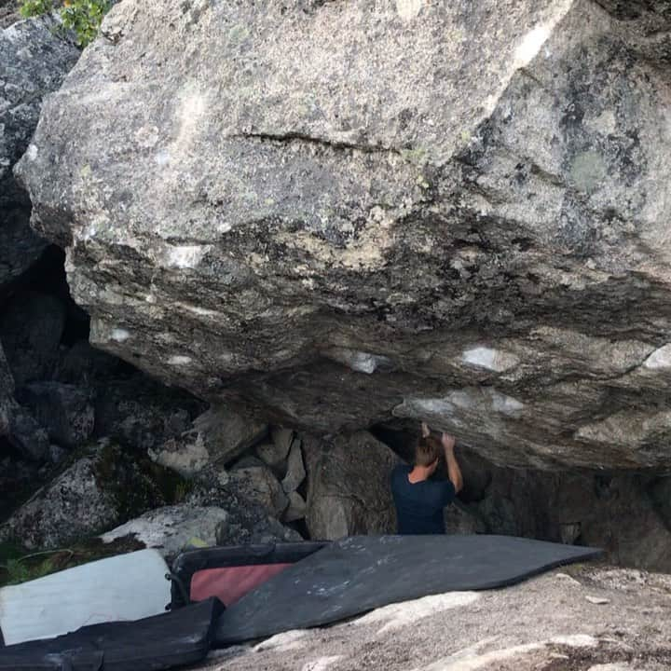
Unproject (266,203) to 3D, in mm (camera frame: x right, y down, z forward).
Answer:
(-360, -683, 4695)

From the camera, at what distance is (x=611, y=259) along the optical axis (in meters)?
4.42

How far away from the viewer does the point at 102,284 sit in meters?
5.58

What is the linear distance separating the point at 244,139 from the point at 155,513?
345 cm

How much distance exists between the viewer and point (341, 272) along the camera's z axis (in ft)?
15.7

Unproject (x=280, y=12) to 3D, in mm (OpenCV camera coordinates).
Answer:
(-295, -1716, 4816)

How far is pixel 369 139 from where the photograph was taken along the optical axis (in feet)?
14.5

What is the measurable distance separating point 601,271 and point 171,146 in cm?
241

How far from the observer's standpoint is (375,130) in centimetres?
439

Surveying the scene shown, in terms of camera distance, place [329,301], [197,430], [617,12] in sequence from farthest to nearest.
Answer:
[197,430]
[329,301]
[617,12]

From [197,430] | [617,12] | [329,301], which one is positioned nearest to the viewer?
[617,12]

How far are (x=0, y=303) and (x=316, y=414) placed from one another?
114 inches

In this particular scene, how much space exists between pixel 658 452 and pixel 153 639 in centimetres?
327

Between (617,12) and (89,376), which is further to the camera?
(89,376)

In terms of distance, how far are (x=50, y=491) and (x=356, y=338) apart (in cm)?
301

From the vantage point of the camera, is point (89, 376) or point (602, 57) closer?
point (602, 57)

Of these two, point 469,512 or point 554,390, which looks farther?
point 469,512

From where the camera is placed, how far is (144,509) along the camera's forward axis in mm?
7242

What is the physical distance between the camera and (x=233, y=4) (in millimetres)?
5027

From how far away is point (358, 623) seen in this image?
4.60 m

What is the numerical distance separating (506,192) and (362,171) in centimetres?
73

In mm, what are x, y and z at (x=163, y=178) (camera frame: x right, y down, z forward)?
(-948, -865, 4996)

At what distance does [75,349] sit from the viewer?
8195mm
